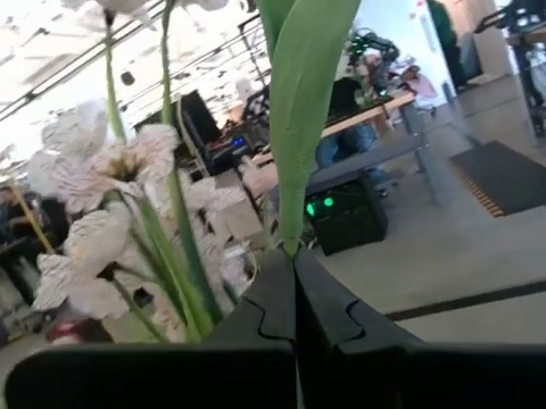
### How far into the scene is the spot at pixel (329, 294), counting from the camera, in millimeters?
76 mm

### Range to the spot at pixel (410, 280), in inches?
81.6 in

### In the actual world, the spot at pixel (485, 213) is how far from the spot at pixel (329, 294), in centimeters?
266.4 cm

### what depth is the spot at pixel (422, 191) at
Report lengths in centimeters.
318.1 cm

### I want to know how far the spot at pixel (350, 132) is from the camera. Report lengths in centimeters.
314.3 cm

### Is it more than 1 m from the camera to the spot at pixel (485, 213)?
Yes

